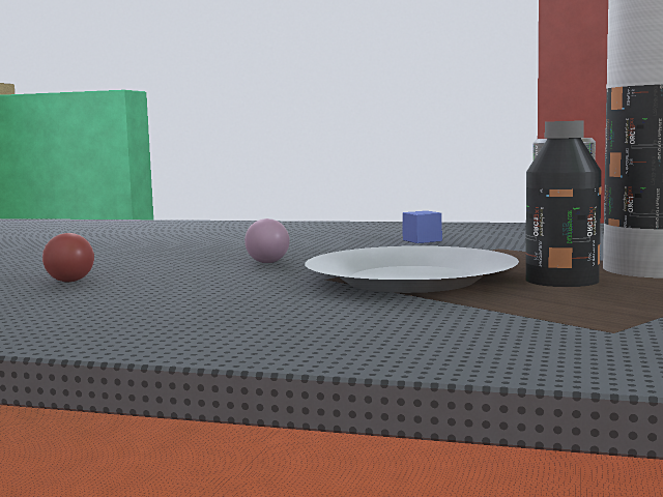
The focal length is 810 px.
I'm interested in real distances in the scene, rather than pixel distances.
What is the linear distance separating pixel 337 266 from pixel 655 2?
32.9 centimetres

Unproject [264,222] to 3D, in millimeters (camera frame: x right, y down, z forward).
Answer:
(-64, -25, 775)

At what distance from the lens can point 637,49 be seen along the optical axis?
642 millimetres

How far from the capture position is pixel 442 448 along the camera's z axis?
2.340 meters

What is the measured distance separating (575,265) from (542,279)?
0.028 metres

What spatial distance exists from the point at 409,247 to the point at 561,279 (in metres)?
0.166

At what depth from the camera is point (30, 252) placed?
0.913 m

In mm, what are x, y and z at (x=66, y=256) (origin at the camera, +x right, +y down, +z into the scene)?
(-224, 7, 692)

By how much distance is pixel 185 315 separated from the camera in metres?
0.569

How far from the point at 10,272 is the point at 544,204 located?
0.493 meters

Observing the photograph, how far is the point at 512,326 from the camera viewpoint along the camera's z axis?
0.509 meters

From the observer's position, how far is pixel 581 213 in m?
0.622

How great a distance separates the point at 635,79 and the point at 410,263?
24.2cm

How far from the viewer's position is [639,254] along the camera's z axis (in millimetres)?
661

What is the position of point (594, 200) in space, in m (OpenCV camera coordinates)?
(0.203, -0.037, 0.626)

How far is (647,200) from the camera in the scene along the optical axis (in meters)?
0.652

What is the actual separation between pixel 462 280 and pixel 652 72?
8.83 inches

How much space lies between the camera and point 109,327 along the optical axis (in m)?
0.538
